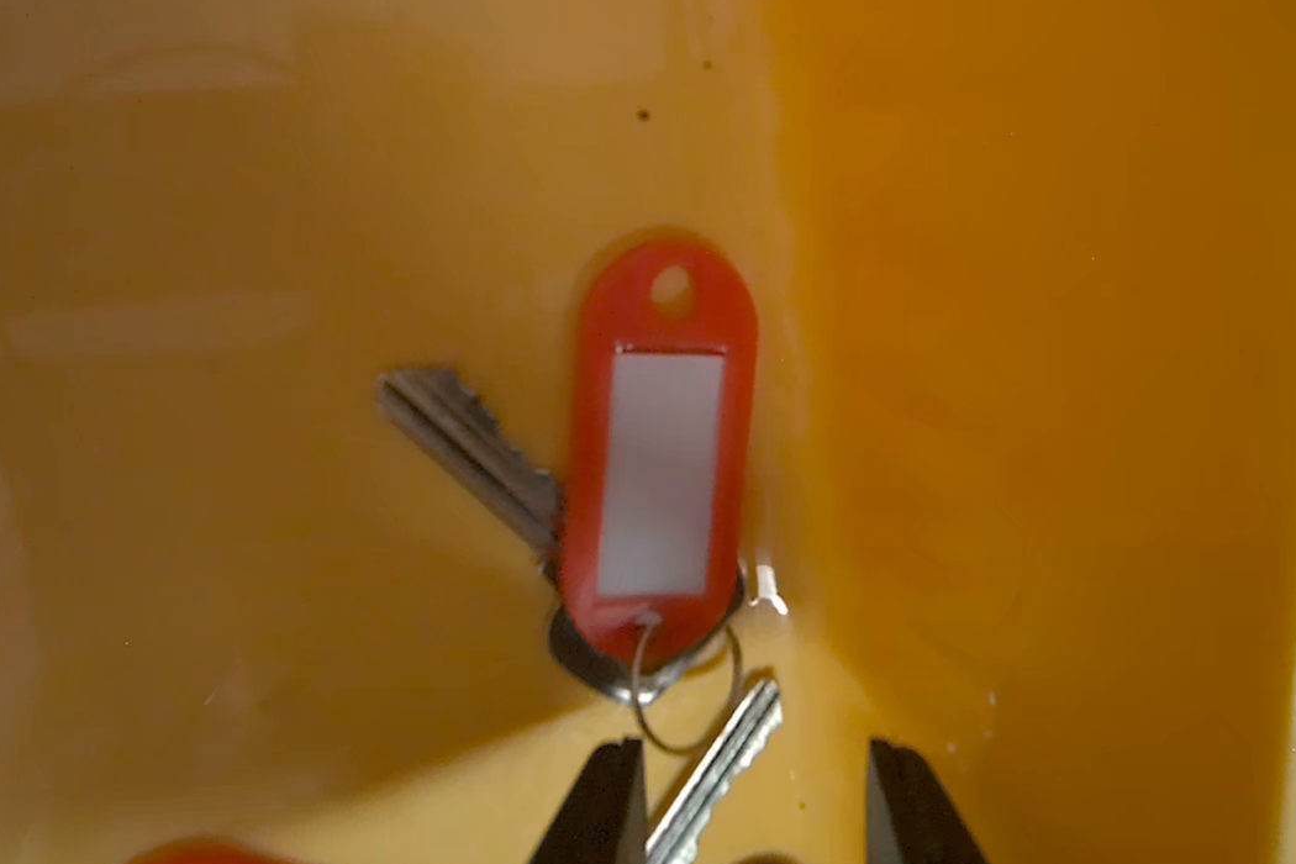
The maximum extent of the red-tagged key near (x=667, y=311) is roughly 0.048m.
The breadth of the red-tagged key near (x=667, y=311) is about 0.023m.
